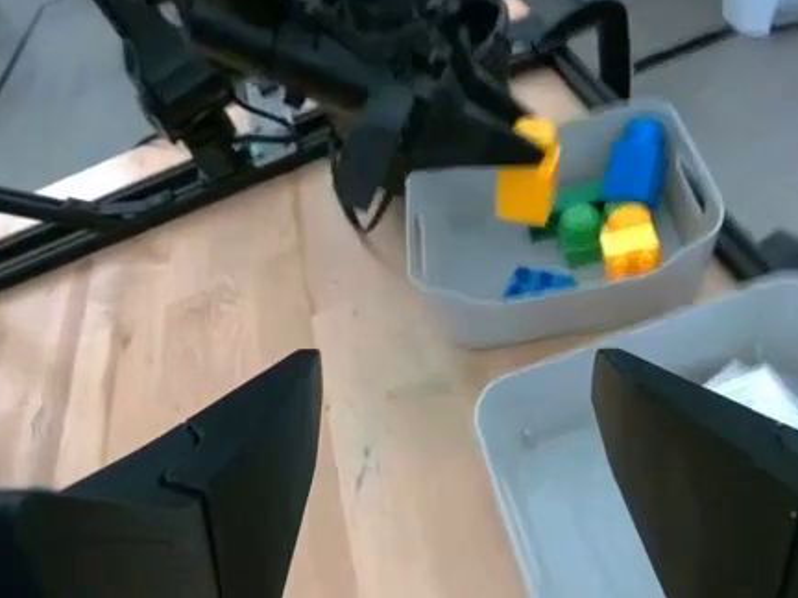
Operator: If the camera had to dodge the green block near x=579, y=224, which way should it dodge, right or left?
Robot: left
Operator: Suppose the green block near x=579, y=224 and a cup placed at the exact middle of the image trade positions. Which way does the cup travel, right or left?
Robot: right
